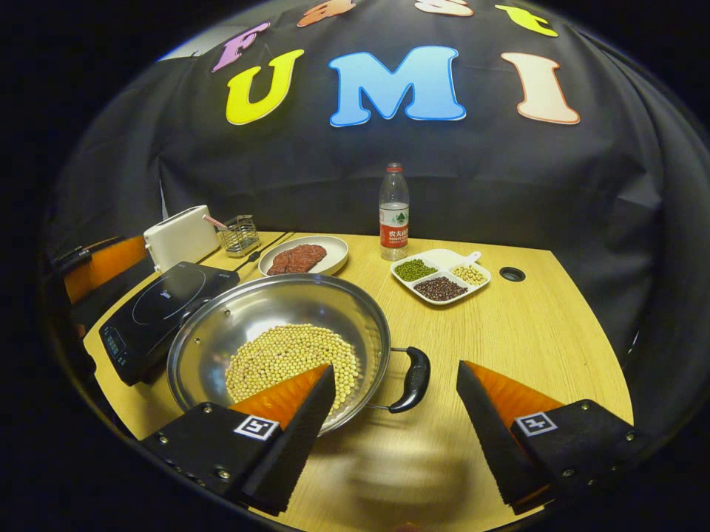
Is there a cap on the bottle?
Yes, the bottle has a red cap on it.
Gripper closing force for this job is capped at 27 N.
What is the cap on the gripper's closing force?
27 N.
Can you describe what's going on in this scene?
A two-jawed gripper is reaching over a wooden table set up with cooking things, including a wide metal pan, a black cooktop, a bottle and dishes of food. Behind the table hangs a dark cloth decorated with big colorful letters.
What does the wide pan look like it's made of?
Shiny metal, probably stainless steel.
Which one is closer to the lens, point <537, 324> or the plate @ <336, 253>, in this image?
Point <537, 324>
